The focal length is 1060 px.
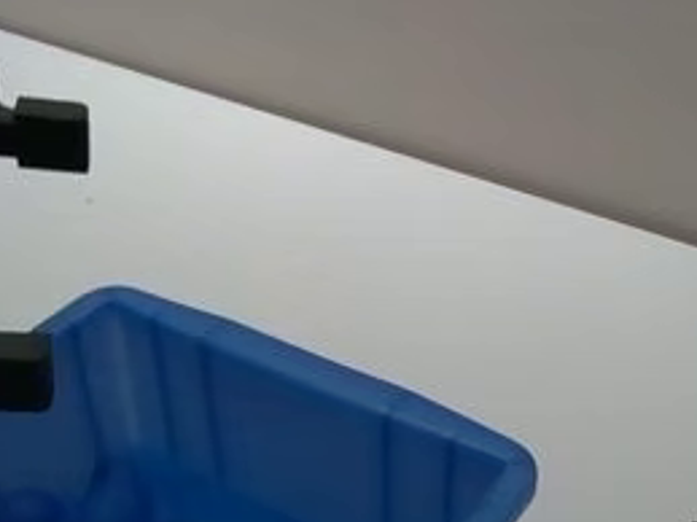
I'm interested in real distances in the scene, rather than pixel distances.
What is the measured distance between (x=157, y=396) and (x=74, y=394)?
3.0 cm

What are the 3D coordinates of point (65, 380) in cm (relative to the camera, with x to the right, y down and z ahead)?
(-9.8, 4.2, 37.9)

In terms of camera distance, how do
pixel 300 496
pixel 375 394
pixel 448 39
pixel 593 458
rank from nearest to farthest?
pixel 375 394
pixel 300 496
pixel 593 458
pixel 448 39

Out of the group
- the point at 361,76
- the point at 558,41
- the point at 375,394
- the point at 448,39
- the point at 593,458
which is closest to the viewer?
the point at 375,394

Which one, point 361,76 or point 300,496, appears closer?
point 300,496

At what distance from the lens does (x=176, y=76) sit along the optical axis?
2.376 ft

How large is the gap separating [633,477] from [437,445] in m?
0.12

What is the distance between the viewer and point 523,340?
18.79 inches

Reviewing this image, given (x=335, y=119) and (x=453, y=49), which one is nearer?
(x=453, y=49)

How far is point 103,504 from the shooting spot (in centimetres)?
35.0

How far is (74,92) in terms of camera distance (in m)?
0.71

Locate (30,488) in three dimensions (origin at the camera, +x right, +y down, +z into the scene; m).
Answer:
(-0.110, 0.079, 0.376)

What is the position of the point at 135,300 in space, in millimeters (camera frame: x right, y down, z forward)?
(-75, 14, 385)

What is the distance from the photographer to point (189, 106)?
2.265 ft

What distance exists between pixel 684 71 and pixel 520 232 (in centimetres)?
11.6

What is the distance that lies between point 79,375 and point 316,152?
0.28 meters

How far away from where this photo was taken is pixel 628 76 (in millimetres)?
531

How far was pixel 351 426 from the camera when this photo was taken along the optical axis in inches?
13.47

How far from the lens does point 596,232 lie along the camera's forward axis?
1.816ft

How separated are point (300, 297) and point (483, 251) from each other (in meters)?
0.10

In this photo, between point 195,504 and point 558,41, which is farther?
point 558,41

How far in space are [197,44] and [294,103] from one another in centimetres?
8.1

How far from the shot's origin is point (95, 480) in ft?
1.32
